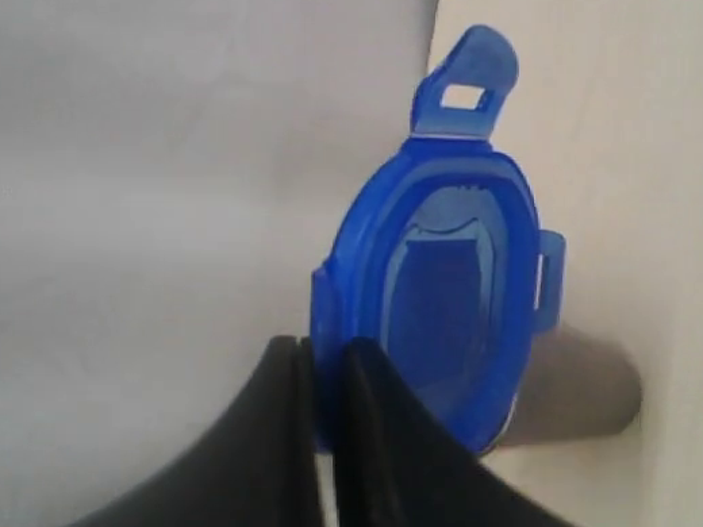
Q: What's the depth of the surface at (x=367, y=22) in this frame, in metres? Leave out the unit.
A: 0.536
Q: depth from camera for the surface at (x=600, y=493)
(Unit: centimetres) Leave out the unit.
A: 39.0
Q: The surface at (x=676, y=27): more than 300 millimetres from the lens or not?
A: Yes
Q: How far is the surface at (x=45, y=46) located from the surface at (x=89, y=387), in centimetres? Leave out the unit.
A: 21.7
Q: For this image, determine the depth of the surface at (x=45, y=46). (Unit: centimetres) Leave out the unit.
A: 40.6
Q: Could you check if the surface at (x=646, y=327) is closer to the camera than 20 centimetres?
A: No
